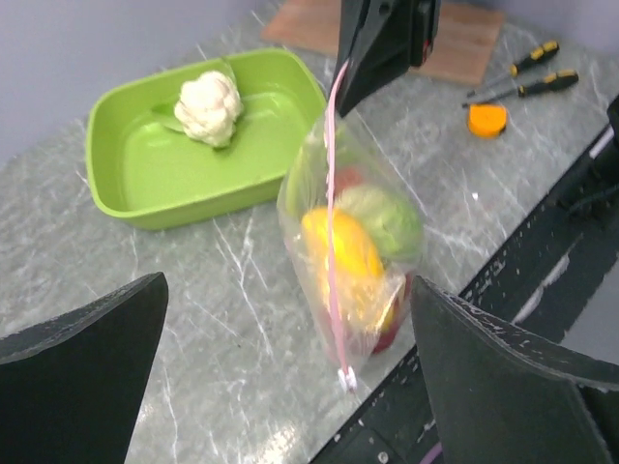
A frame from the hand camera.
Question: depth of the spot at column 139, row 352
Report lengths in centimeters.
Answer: 12.3 centimeters

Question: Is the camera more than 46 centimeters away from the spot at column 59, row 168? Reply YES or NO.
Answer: YES

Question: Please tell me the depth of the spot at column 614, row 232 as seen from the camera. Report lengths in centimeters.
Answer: 56.9 centimeters

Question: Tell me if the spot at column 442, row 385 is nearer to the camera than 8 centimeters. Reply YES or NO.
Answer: NO

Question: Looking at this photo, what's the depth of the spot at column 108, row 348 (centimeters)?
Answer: 10.4 centimeters

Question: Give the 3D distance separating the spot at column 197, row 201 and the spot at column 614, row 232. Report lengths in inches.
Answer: 22.3 inches

